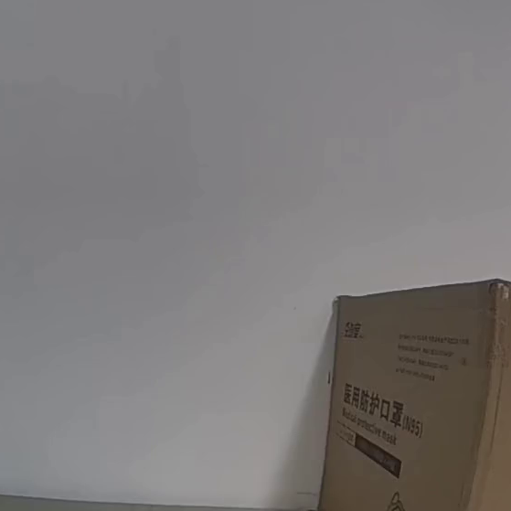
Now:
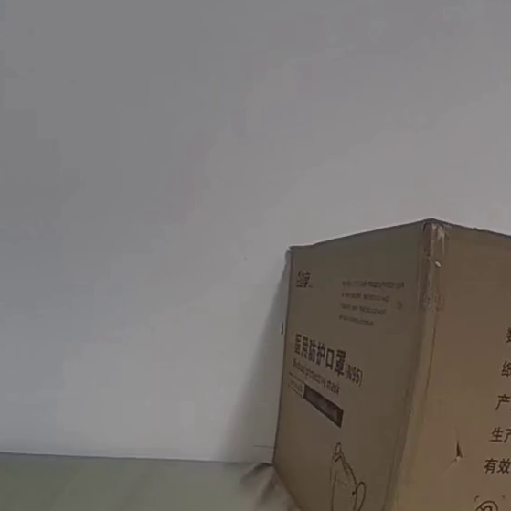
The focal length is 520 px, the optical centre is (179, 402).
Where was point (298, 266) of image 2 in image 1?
[347, 316]
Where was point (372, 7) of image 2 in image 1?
[411, 57]
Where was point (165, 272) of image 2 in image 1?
[215, 321]
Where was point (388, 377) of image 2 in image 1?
[451, 430]
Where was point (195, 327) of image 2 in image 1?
[243, 376]
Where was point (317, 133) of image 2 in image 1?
[362, 184]
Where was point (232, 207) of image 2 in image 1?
[281, 257]
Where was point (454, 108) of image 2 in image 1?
[490, 156]
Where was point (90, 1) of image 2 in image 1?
[138, 48]
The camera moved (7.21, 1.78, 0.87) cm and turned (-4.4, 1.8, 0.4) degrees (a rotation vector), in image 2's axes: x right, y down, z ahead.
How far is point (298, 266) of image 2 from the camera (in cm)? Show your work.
Same point in image 1: (347, 316)
Lens distortion: too large to triangulate
Estimated depth ≈ 106.5 cm
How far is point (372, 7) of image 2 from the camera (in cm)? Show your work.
Same point in image 1: (411, 57)
Lens distortion: too large to triangulate
Estimated depth ≈ 97.6 cm
